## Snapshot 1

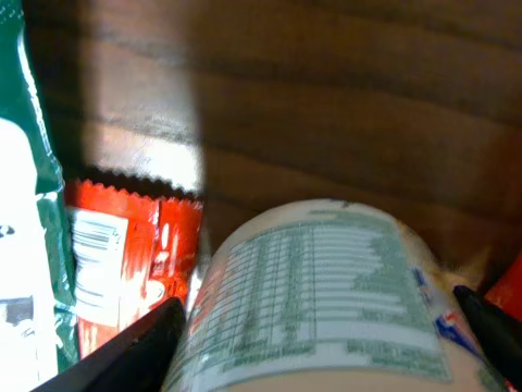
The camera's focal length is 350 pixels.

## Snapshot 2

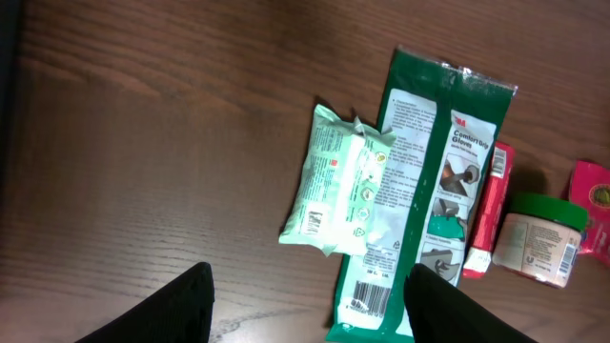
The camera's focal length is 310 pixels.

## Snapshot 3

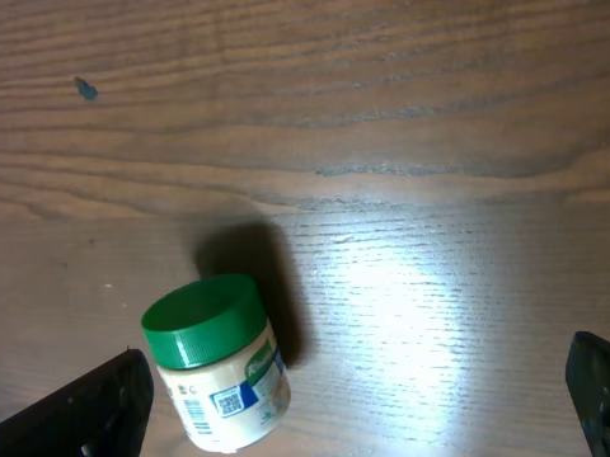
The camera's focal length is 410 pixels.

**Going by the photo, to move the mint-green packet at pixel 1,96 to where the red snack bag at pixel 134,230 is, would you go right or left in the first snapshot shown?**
right

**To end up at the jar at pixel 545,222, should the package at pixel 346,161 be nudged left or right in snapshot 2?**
right

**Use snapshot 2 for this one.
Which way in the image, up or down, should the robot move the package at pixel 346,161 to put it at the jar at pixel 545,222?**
down

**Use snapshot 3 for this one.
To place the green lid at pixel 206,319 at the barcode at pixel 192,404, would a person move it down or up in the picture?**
down

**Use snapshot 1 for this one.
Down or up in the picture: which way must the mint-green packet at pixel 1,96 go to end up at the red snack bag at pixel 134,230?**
down

